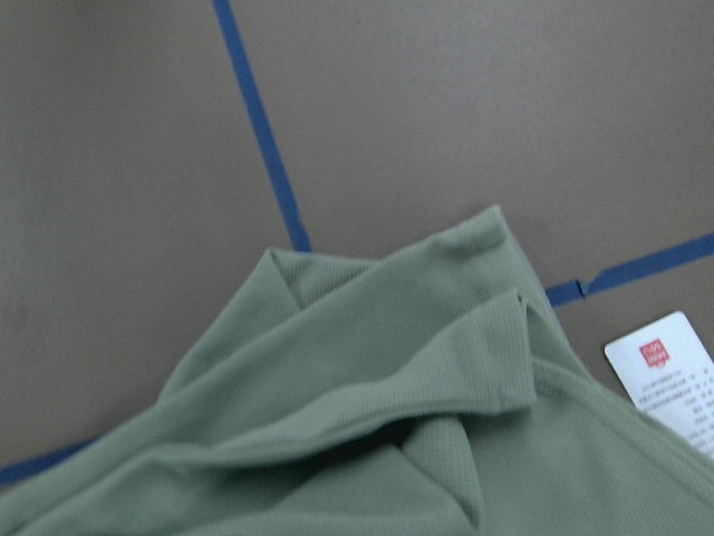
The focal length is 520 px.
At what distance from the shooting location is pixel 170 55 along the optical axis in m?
0.32

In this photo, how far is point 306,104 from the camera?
29.7 centimetres

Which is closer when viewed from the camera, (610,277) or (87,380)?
(610,277)

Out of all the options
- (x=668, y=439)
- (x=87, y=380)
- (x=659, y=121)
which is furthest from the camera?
(x=87, y=380)

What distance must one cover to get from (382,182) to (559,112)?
10.0cm

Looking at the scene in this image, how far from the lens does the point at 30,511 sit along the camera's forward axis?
10.44 inches

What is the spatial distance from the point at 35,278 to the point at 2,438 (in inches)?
3.62

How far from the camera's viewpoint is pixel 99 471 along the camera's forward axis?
26.3cm

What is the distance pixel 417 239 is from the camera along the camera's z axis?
274 millimetres

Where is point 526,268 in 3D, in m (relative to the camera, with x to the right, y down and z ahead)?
(0.082, 0.001, 0.254)

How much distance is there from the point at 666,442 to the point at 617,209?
11.2cm

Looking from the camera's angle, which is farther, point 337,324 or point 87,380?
point 87,380

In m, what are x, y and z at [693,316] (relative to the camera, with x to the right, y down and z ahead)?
(0.159, 0.024, 0.244)

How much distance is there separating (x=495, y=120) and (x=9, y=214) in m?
0.29

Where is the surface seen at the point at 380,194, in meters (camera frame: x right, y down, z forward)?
(0.012, -0.039, 0.281)

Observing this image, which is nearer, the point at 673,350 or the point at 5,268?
the point at 673,350

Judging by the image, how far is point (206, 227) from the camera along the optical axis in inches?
11.56

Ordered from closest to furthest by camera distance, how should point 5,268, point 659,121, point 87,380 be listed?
point 659,121 → point 87,380 → point 5,268

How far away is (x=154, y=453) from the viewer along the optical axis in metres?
0.26

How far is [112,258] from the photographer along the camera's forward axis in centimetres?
30.0

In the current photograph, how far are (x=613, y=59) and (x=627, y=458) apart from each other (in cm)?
20.0

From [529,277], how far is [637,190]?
72mm

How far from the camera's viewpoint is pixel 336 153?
0.29 meters
